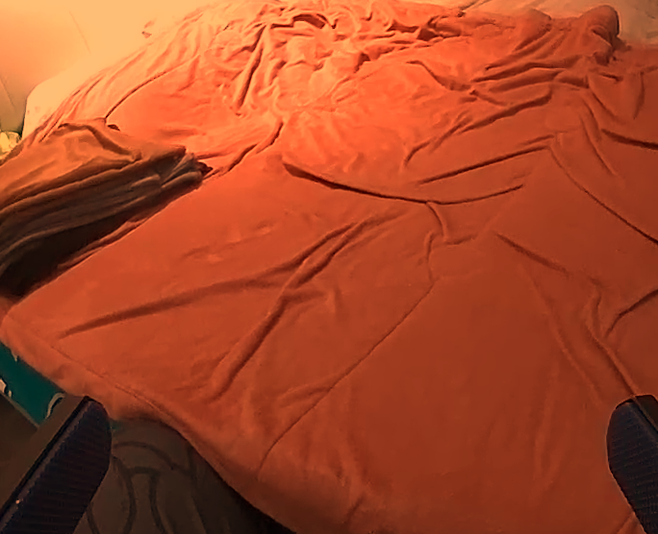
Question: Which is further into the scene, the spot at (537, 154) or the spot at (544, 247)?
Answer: That's the spot at (537, 154).

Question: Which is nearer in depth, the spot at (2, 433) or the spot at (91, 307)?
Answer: That's the spot at (91, 307).

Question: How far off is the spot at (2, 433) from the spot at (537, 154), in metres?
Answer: My estimate is 1.054m.

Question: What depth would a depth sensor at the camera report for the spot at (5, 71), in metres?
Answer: Its depth is about 1.163m.

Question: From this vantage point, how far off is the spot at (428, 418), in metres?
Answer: Roughly 0.436m from the viewpoint.

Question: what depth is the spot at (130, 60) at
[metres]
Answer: 1.160m, roughly.

